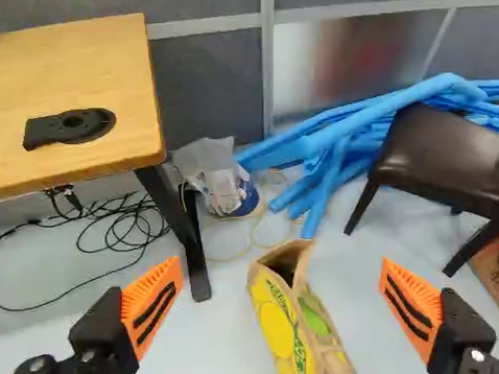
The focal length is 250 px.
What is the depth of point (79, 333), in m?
0.11
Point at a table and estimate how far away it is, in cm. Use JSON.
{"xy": [52, 107], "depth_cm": 42.9}
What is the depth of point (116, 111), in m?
0.42
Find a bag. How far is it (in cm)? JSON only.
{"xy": [302, 337], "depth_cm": 64.7}
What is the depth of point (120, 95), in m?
0.45
